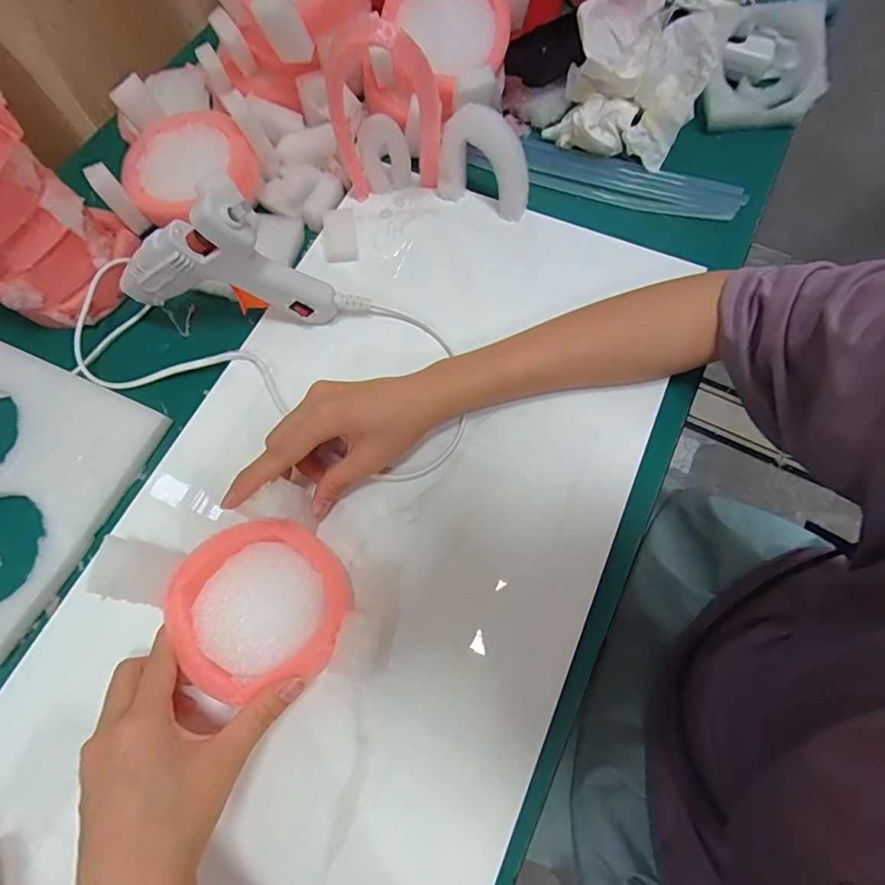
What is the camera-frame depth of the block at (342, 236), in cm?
39.0
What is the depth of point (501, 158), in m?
0.371
